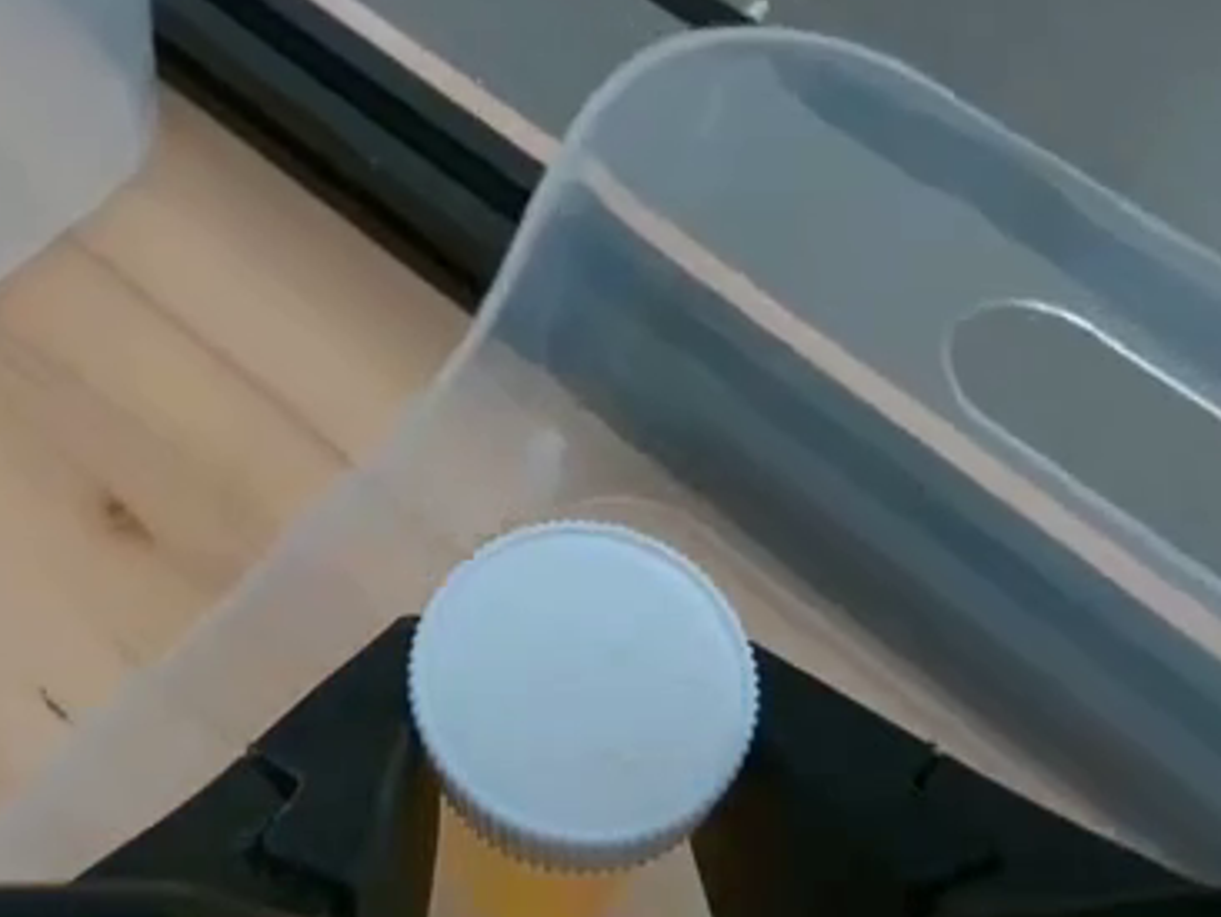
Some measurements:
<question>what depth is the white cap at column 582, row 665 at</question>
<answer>77 millimeters.</answer>
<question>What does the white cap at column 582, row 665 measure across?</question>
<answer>25 millimeters.</answer>
